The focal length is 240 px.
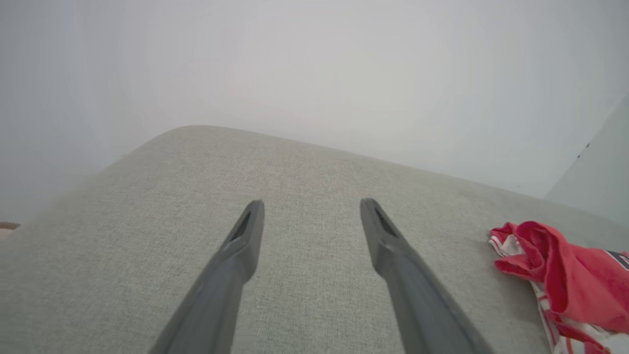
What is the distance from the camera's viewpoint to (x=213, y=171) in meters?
0.349

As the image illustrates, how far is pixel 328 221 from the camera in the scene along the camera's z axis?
0.965 ft

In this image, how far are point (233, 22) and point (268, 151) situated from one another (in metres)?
0.328

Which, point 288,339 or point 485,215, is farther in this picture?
point 485,215

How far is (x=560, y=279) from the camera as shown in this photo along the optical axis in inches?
8.39

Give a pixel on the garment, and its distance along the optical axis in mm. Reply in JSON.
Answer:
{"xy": [564, 276], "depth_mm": 211}

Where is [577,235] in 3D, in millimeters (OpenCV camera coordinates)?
(444, 115, 386)

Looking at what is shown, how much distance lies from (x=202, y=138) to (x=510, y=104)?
72.1 cm

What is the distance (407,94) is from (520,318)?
19.42 inches

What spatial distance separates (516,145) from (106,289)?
0.869 meters

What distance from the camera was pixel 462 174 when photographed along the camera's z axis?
2.282ft

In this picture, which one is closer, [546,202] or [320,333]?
[320,333]

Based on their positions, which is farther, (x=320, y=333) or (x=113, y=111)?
(x=113, y=111)

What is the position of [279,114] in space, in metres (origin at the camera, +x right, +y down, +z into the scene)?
(-0.089, -0.140, 0.634)

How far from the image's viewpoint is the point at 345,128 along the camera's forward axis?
2.112 feet

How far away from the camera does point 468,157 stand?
2.197 ft

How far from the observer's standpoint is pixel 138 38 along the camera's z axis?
56.0 centimetres

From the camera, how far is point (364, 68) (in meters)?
0.569
